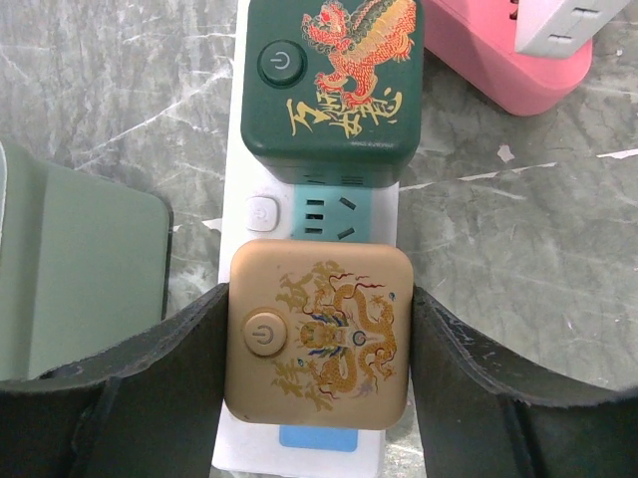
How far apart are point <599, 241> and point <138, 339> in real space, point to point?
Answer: 0.178 m
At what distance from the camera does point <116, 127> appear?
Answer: 0.310 m
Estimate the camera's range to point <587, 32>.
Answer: 0.123 m
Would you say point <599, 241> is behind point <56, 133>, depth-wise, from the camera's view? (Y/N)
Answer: N
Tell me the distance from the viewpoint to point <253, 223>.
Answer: 0.190 m
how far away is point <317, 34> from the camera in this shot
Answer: 0.133 m
